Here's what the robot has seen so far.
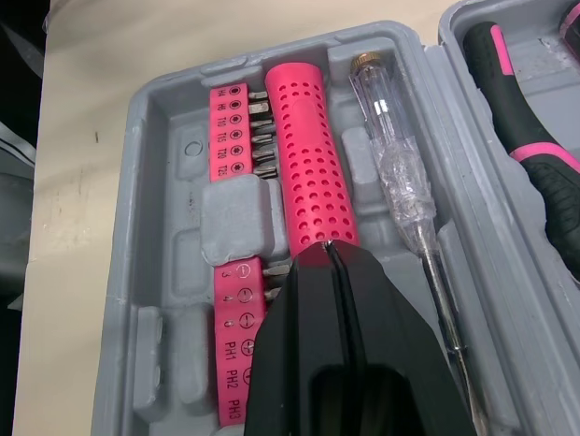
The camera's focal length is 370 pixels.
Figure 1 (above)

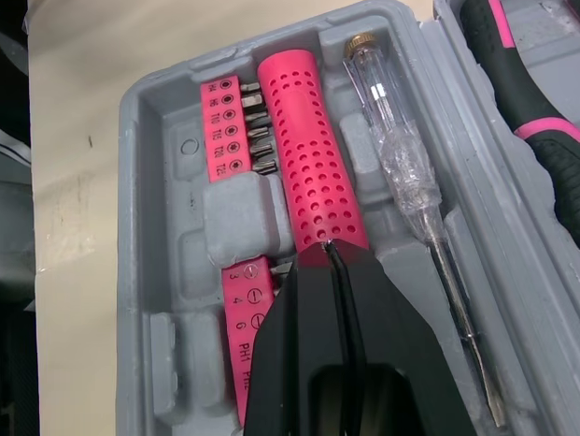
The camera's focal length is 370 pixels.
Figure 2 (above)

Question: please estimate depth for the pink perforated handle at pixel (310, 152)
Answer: 12.5 centimeters

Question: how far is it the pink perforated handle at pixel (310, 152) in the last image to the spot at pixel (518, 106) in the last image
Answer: 6.6 centimeters

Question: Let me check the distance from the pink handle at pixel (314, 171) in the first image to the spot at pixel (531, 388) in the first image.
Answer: 8.4 centimeters

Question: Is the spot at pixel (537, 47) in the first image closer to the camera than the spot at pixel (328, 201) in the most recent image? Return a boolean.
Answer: False

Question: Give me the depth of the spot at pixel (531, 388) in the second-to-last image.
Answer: 9.0 centimeters

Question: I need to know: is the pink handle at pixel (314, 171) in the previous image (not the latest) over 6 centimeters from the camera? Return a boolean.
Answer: True

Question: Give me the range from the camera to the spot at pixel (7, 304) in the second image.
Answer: 27.3 centimeters

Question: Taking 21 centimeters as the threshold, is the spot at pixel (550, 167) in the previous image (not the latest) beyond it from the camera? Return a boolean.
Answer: False

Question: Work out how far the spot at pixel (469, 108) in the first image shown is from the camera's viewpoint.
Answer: 12.7 centimeters

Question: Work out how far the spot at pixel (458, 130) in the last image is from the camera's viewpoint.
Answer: 11.7 centimeters

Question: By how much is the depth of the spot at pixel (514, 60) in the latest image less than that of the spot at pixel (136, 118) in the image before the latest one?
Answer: 3.0 centimeters

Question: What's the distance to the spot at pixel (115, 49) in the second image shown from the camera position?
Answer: 19.5 centimeters

